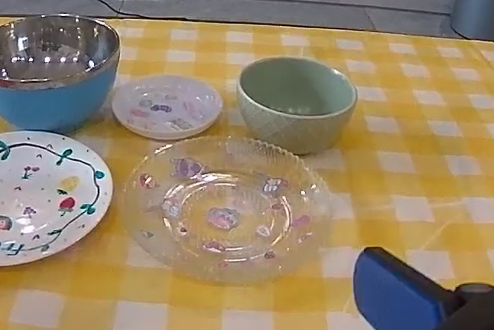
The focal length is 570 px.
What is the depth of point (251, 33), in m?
0.641
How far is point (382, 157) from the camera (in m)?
0.448
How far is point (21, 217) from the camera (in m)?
0.386
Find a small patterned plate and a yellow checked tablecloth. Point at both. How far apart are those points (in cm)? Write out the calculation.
Small patterned plate: at (167, 105), depth ≈ 50.5 cm
Yellow checked tablecloth: at (447, 134), depth ≈ 47.4 cm
Difference across the image ≈ 25.3 cm
Depth difference = 50.5 - 47.4 = 3.1 cm
Distance = √(difference across the image² + depth difference²) = √(25.3² + 3.1²) = 25.5 cm
